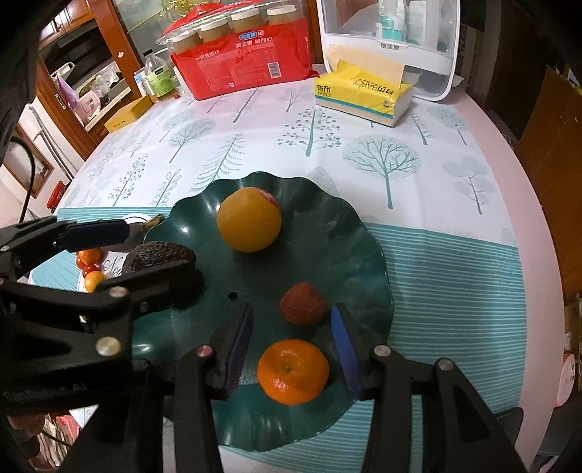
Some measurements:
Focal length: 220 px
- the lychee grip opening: 1.1 inches
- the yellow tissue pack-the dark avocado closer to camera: The dark avocado
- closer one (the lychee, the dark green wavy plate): The lychee
